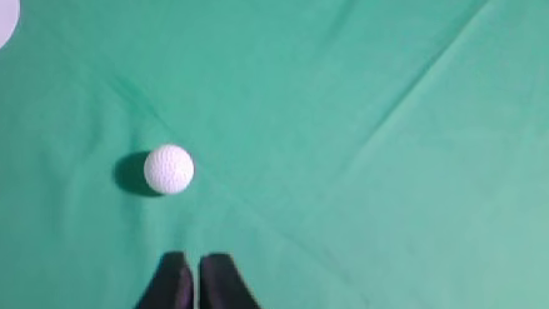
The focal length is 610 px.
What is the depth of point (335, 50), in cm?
57.5
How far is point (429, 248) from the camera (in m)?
0.50
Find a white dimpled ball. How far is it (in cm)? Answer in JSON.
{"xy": [166, 165], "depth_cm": 48.7}
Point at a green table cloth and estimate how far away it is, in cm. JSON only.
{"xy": [375, 93], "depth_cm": 55.6}
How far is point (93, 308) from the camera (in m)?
0.47
